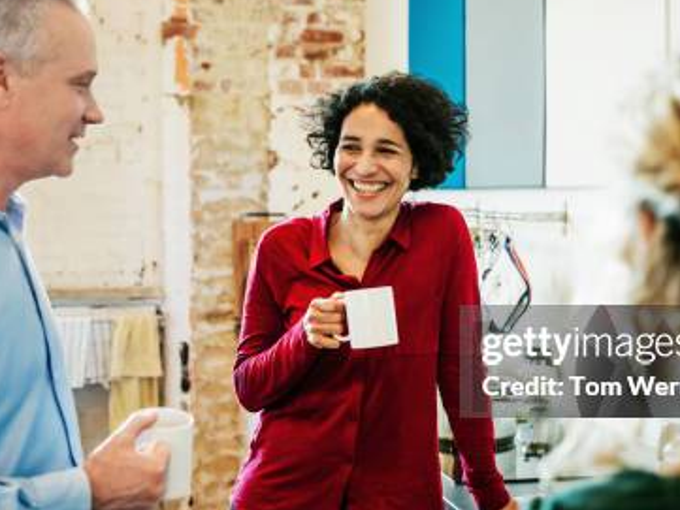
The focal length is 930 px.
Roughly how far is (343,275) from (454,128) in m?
0.42

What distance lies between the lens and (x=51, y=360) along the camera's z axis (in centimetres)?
132

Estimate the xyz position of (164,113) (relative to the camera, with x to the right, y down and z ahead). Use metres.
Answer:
(-0.72, -0.58, 3.86)

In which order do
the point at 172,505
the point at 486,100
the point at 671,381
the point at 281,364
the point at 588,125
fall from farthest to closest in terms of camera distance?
the point at 172,505, the point at 486,100, the point at 588,125, the point at 281,364, the point at 671,381

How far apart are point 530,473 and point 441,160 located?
2.56ft

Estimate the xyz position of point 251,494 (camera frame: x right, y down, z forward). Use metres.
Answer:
(-0.16, 0.44, 1.74)

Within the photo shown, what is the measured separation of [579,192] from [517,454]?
68 centimetres

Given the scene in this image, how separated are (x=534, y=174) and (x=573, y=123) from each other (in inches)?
9.0

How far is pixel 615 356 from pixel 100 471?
0.82 metres

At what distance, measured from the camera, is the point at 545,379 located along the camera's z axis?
7.54ft

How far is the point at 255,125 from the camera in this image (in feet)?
12.9

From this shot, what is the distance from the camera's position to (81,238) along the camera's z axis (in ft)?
12.7

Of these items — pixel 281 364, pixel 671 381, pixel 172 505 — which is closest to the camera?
pixel 671 381

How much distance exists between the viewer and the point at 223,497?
399cm

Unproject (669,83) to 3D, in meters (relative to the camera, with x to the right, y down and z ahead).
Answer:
(0.24, -0.12, 0.67)

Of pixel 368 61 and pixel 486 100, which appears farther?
pixel 368 61

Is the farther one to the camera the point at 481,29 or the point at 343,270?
the point at 481,29

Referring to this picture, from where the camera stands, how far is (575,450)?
0.88 metres

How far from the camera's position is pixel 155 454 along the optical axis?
1.25 m

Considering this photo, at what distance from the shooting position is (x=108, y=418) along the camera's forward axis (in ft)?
12.9

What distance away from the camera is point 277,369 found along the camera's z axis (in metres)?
1.69

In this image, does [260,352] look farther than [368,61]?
No

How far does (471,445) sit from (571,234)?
890 millimetres
